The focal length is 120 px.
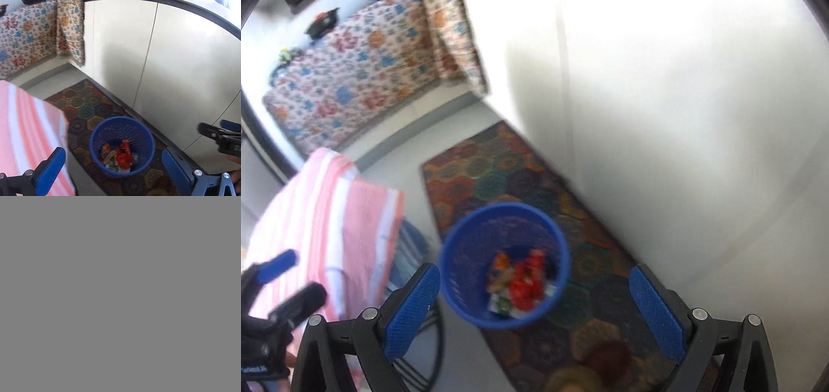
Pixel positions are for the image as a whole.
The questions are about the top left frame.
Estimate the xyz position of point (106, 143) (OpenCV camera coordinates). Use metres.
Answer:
(-0.070, 0.236, 0.572)

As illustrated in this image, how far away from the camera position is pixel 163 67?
1.582ft

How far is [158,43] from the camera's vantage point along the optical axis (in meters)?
0.442

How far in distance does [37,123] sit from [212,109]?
1.948 ft

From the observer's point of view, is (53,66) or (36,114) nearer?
(36,114)

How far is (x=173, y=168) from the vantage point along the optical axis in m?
0.076

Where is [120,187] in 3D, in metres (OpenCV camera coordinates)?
(0.008, 0.454, 0.462)

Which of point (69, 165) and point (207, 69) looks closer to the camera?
point (207, 69)

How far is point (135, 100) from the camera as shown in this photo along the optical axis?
2.327 feet

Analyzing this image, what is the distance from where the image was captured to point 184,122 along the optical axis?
516 millimetres

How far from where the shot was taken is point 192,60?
37.6 centimetres

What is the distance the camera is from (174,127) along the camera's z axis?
57.7 cm

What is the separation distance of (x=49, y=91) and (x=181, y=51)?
3.313ft

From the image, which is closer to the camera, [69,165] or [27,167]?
[27,167]

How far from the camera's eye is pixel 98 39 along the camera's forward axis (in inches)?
26.27

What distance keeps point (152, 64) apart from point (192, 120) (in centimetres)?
33.0

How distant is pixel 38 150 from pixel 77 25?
82.7 cm
